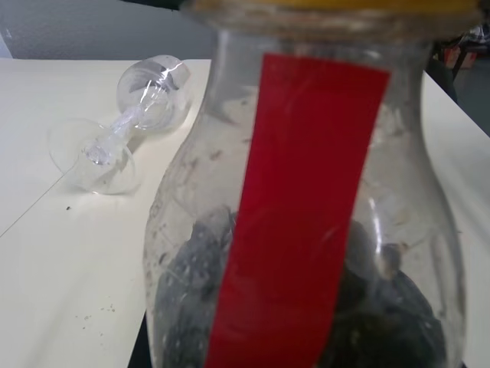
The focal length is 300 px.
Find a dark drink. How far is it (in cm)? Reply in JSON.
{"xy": [383, 307], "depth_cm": 7.6}
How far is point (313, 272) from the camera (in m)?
0.089
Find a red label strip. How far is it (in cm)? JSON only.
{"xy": [298, 207], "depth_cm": 10.3}
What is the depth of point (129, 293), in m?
0.189
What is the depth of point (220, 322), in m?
0.075
